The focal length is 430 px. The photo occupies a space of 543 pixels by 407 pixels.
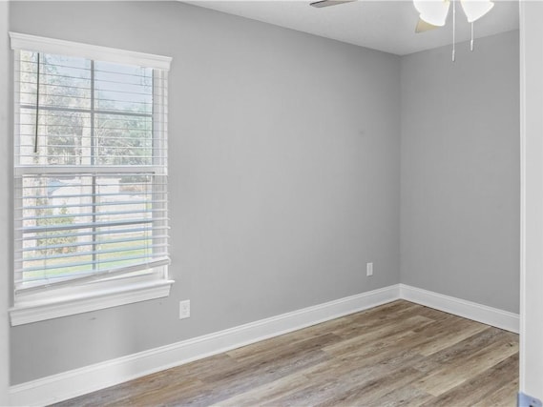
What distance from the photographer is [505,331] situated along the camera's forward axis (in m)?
3.58

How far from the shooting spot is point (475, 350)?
3.20 m

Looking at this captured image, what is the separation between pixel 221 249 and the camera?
3.15 metres

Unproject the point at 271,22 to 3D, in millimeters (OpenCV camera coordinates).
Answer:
(1, -1394, 3274)

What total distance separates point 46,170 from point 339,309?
8.83ft

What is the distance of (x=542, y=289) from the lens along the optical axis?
552mm

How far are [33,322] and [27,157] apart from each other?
931 mm

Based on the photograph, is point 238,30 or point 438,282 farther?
point 438,282

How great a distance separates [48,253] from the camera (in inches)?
97.3

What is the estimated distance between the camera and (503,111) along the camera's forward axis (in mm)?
3588

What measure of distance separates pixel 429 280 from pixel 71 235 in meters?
3.29

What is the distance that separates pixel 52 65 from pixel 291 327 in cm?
258

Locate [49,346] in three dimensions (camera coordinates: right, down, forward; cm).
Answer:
(-129, 83, 248)

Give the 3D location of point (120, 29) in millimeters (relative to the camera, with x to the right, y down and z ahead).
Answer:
(-927, -1074, 2625)

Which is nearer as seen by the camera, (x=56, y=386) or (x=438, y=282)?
(x=56, y=386)

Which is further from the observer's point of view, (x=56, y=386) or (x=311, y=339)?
(x=311, y=339)

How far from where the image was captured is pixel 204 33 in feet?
9.76

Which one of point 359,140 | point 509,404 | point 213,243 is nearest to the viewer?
point 509,404

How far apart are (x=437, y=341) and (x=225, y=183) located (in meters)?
2.08

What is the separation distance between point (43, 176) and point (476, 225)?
11.4 ft

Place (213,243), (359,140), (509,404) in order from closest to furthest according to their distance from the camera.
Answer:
1. (509,404)
2. (213,243)
3. (359,140)

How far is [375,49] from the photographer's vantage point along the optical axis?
408cm

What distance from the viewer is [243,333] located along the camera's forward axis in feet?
10.8
